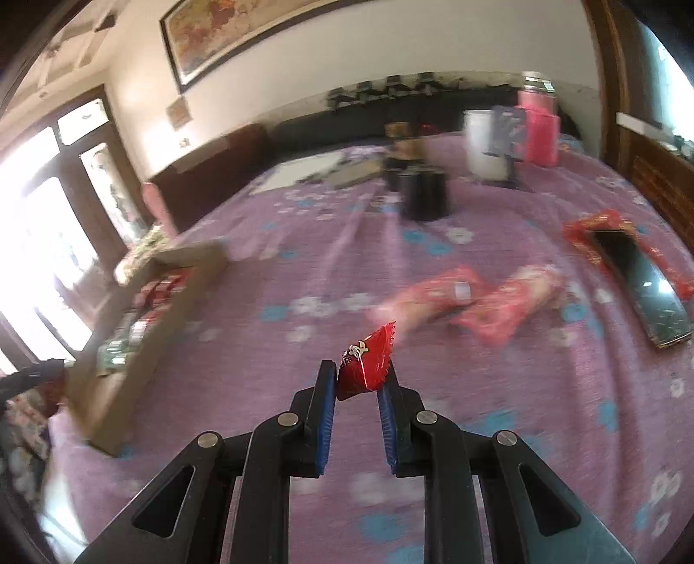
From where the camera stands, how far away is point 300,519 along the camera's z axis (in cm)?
11.0

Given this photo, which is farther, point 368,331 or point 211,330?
point 211,330

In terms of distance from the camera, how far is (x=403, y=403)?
3.31 inches

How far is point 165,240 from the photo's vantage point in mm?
1755

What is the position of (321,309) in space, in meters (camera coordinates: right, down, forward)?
(-0.028, 0.009, 0.231)

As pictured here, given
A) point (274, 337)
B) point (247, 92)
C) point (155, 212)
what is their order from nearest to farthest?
point (274, 337) < point (155, 212) < point (247, 92)

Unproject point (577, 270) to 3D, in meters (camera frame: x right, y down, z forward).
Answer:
(0.204, -0.026, 0.180)

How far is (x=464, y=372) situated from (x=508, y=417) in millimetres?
42

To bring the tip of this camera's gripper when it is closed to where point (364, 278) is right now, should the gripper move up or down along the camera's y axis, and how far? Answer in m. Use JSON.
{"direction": "up", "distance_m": 0.055}

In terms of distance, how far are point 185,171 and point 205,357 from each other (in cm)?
139.6

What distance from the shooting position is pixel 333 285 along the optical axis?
0.812 ft

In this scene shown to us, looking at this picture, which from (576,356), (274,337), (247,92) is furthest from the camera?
(247,92)

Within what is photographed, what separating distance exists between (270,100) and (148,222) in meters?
2.29

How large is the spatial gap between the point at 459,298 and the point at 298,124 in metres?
1.70

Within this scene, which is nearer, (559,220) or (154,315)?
(559,220)

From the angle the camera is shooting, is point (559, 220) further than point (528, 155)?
No

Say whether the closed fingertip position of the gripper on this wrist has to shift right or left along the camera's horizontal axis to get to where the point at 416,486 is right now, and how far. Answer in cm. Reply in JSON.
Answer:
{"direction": "right", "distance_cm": 3.2}

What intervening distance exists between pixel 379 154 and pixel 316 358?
49.0 centimetres

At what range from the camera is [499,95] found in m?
0.93

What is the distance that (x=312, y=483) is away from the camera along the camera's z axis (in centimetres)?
12.7

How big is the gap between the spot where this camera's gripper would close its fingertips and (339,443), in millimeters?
52

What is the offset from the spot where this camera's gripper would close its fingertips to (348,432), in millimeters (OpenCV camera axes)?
(-4, 44, 18)

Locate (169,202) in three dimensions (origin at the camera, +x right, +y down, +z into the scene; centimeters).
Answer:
(-96.0, -50.2, 108.6)

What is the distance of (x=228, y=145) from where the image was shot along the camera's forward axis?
133.7 cm

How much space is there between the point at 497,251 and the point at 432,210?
0.293 feet

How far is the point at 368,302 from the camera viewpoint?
22.2cm

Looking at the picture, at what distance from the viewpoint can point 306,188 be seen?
0.49 meters
